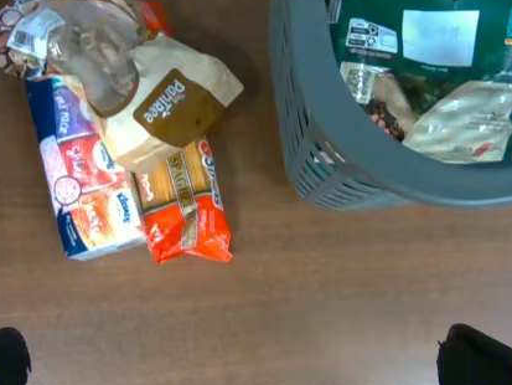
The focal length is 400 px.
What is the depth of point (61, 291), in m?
0.405
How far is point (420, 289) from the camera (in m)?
0.433
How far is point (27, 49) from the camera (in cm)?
36.6
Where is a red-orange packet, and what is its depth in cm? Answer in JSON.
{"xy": [177, 188], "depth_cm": 39.3}
